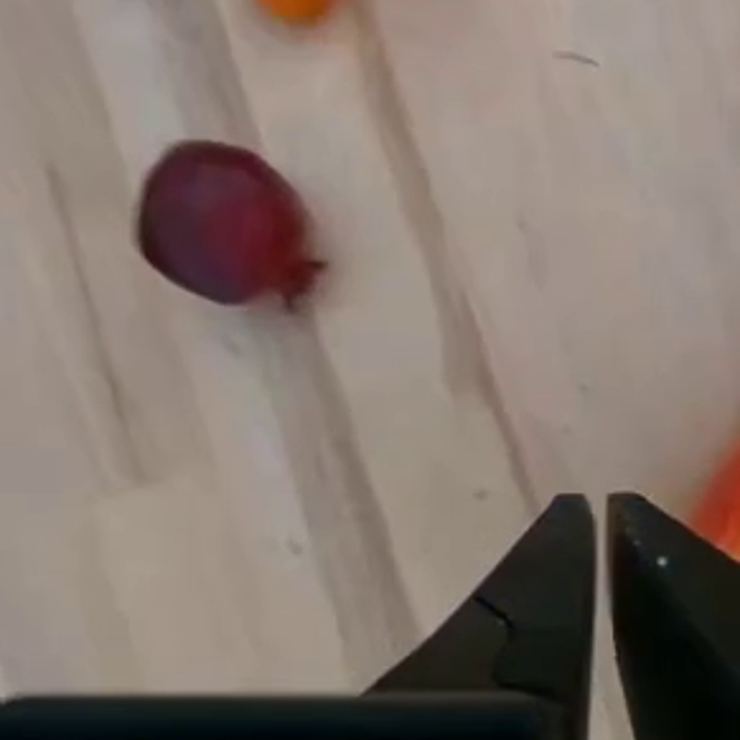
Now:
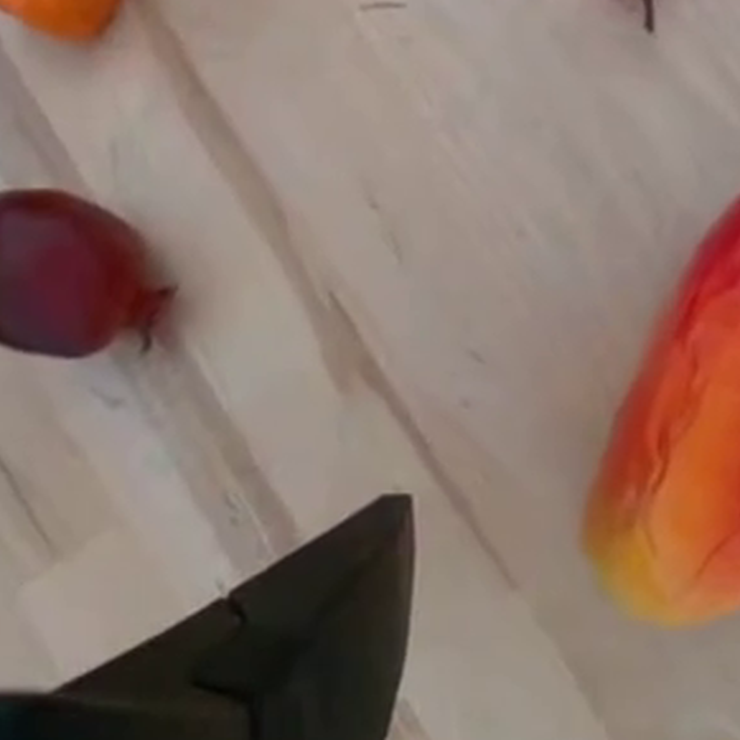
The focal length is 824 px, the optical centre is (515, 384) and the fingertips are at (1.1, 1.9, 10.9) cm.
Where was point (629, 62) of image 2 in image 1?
out of view
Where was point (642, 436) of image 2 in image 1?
out of view
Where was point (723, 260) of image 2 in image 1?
out of view
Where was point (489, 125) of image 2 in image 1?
[645, 187]
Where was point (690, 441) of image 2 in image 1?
out of view
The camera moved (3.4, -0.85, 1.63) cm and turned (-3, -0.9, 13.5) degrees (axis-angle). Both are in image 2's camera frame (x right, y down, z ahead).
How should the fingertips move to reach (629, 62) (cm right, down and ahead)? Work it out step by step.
Match in image 1: out of view, so can't triangulate
Depth by eye ~ 22.1 cm
Right of the camera = (x - centre x) * depth / focal length = (629 - 515) * 22.1 / 824 = 3.1 cm
Down from the camera = (y - centre y) * depth / focal length = (62 - 384) * 22.1 / 824 = -8.6 cm
Offset = (right, down, depth) - fingertips = (3.1, -8.6, 22.1) - (1.1, 1.9, 10.9) = (2.0, -10.5, 11.2) cm
Between the fingers? no
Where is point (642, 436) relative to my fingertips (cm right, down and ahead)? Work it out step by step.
Match in image 1: out of view, so can't triangulate
Depth by eye ~ 18.1 cm
Right of the camera = (x - centre x) * depth / focal length = (642 - 515) * 18.1 / 824 = 2.8 cm
Down from the camera = (y - centre y) * depth / focal length = (436 - 384) * 18.1 / 824 = 1.1 cm
Offset = (right, down, depth) - fingertips = (2.8, 1.1, 18.1) - (1.1, 1.9, 10.9) = (1.7, -0.8, 7.2) cm
Between the fingers? no
